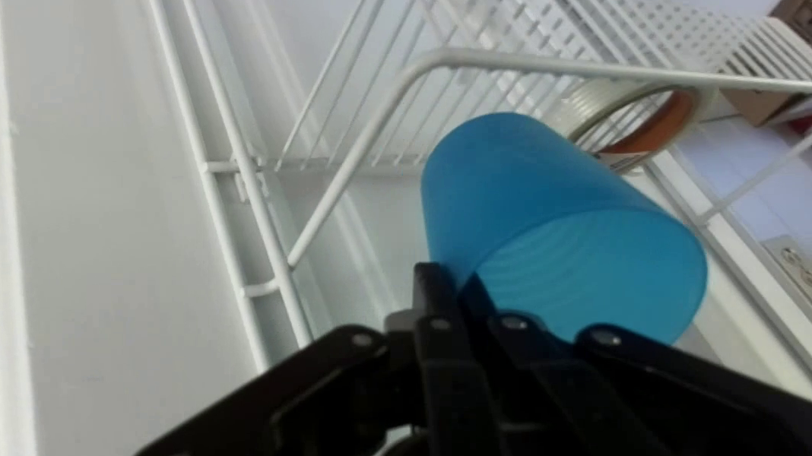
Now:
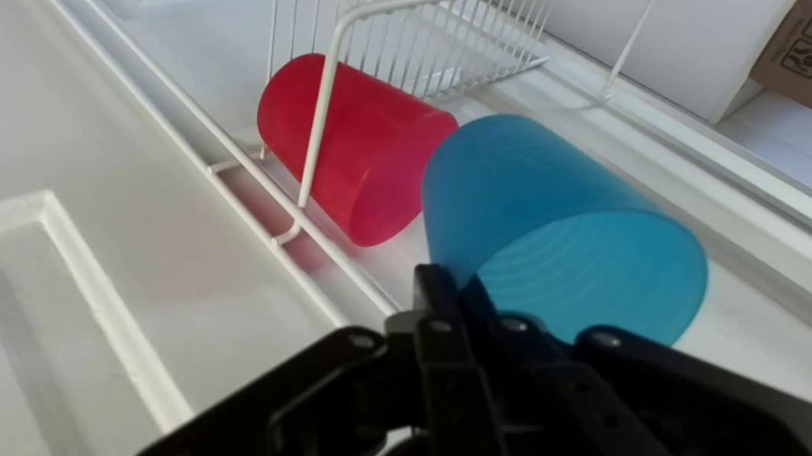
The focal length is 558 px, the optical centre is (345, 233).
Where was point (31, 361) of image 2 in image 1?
out of view
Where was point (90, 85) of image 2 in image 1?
out of view
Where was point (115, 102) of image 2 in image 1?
out of view
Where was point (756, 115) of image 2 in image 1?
[717, 131]
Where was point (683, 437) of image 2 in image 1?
on the gripper
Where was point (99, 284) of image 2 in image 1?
out of view
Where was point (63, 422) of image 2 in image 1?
out of view
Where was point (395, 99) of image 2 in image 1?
out of view
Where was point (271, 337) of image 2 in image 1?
out of view
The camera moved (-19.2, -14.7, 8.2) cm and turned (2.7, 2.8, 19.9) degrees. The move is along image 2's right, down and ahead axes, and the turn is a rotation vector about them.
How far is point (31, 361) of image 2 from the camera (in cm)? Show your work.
Match in image 1: out of view, so can't triangulate
Estimated depth ≈ 22.5 cm
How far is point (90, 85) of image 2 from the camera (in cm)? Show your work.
Match in image 1: out of view, so can't triangulate
Estimated depth ≈ 35.7 cm
